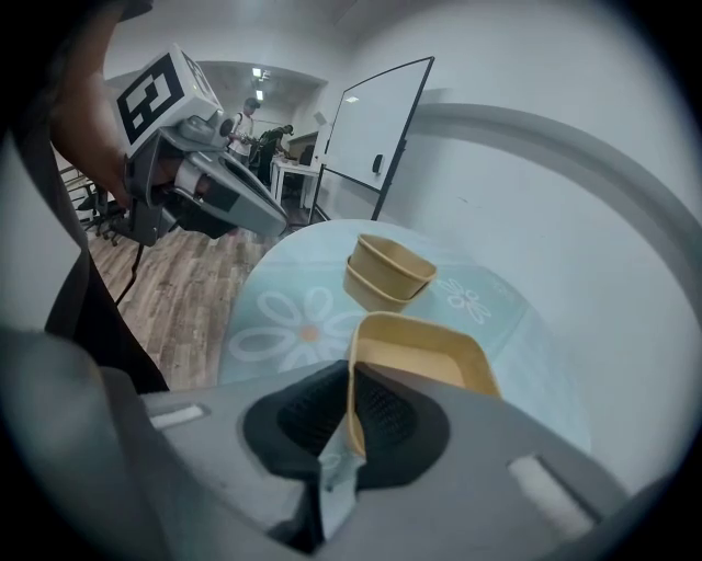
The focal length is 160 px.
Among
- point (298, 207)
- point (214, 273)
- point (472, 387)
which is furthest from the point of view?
point (298, 207)

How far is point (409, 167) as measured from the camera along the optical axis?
108.7 centimetres

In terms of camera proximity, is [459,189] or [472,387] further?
[459,189]

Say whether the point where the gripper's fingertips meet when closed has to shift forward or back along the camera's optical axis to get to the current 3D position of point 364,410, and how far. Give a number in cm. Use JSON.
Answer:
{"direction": "back", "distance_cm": 1.8}

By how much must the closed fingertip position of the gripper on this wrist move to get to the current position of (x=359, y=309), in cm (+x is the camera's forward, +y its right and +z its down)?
(12.8, 1.7, -1.1)

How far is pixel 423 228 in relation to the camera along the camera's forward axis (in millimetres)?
1060

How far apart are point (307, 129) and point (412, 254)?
12.897ft

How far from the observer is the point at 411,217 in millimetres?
1140

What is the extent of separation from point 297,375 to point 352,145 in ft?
5.186

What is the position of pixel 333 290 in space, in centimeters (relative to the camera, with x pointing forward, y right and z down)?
(25.1, -2.8, 1.7)

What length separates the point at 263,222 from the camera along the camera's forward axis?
13.3 centimetres

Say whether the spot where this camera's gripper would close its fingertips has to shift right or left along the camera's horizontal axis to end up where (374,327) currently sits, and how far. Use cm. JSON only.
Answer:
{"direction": "right", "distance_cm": 2.7}

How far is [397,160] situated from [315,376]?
1062mm

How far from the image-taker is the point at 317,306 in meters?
0.216

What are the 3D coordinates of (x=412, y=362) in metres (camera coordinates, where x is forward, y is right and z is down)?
(0.158, 0.064, 0.086)

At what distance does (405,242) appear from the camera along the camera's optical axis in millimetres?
554

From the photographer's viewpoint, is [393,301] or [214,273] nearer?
[393,301]

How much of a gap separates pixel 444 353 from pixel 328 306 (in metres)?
0.160

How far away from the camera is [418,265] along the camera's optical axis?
318 millimetres

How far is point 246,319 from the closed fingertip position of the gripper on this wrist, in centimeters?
12.7

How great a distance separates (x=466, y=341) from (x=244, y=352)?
9.35 inches

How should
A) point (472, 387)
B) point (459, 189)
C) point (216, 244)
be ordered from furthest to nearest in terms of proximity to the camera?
1. point (216, 244)
2. point (459, 189)
3. point (472, 387)

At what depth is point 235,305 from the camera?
179 millimetres

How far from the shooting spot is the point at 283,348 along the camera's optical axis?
156 mm

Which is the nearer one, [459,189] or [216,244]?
[459,189]

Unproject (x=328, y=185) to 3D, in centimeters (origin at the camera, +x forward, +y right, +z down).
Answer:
(233.8, -36.4, -145.9)

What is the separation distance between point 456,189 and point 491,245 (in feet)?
1.313
